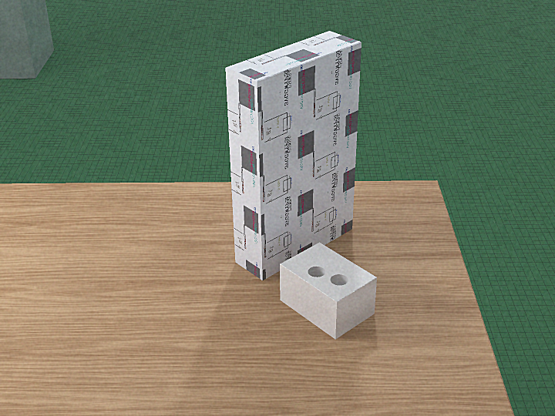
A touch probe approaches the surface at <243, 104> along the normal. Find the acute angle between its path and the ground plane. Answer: Around 0°.
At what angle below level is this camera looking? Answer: Around 33°.
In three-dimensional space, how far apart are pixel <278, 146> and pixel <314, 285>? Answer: Around 15cm.
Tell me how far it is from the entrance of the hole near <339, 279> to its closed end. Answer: Around 1cm.
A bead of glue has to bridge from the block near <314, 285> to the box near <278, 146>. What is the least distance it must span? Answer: Around 4cm.
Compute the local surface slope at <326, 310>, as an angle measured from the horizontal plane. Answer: Around 90°.
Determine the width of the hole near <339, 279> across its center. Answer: Around 2cm.
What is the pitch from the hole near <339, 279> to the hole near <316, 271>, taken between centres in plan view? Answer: Around 3cm.
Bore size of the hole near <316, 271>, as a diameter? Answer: Around 2cm.
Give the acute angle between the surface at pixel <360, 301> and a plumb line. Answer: Around 0°.
